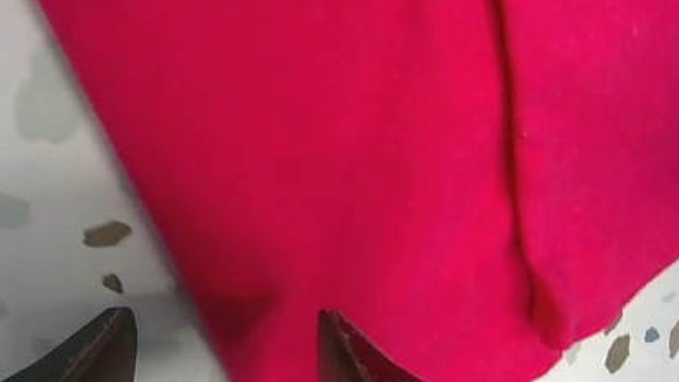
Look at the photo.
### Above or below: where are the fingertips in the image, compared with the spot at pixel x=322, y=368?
above

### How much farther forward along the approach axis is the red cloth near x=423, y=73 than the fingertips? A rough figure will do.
52 mm

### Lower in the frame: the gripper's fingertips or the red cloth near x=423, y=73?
the gripper's fingertips

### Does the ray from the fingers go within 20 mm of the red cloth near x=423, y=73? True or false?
false

